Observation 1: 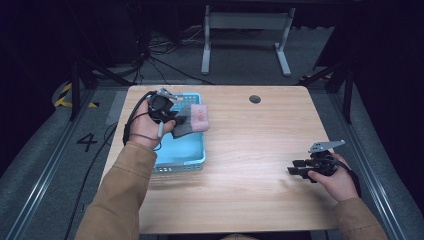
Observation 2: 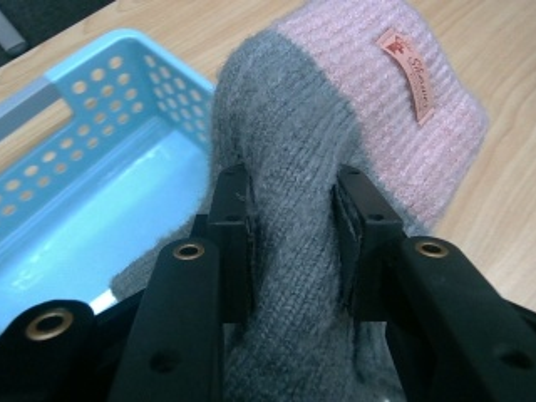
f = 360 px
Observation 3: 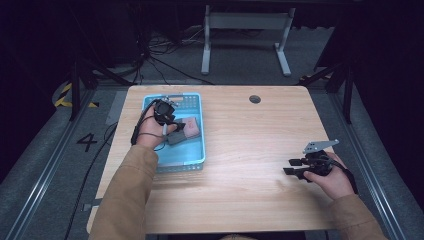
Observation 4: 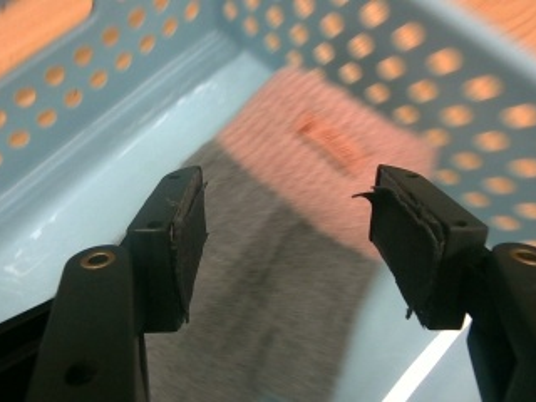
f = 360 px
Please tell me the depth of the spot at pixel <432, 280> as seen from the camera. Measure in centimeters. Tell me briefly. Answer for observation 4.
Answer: Roughly 7.8 centimetres from the viewpoint.
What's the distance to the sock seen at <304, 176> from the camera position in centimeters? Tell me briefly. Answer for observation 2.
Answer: Looks like 9.7 centimetres.
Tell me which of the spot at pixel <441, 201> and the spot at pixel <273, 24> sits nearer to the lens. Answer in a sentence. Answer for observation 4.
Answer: Pretty sure it's the spot at pixel <441, 201>.
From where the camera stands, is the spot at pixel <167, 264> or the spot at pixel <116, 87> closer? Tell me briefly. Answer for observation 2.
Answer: Looks like the spot at pixel <167, 264>.
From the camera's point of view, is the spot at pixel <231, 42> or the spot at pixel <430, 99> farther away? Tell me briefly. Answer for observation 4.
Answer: The spot at pixel <231, 42>, by depth.
